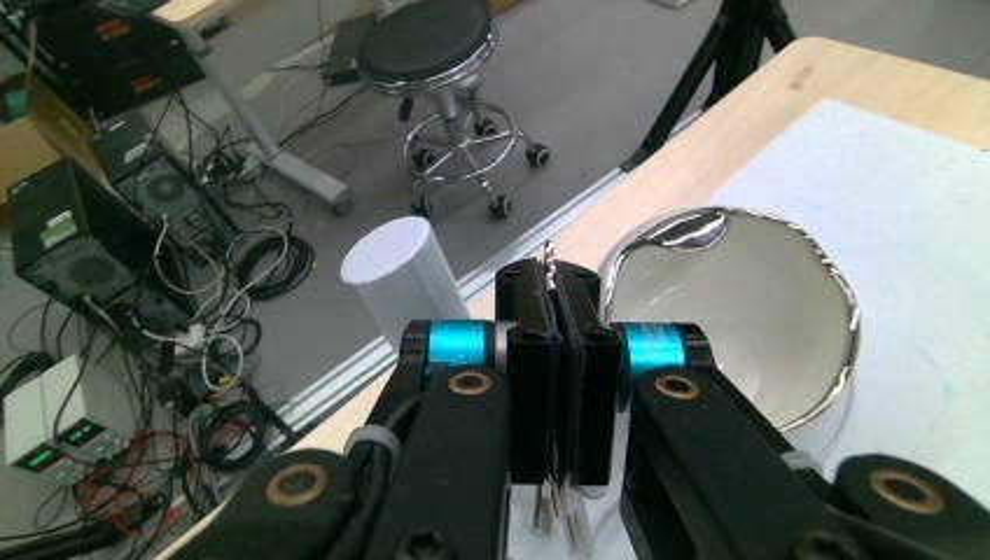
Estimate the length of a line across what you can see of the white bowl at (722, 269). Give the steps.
Real size ≈ 12.4 cm
Edges: (635, 232), (850, 367)
Apparent size = √((850 - 635)² + (367 - 232)²) = 254 px
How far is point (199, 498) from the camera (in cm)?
102.2
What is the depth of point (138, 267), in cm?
125.1
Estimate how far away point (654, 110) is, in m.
1.494
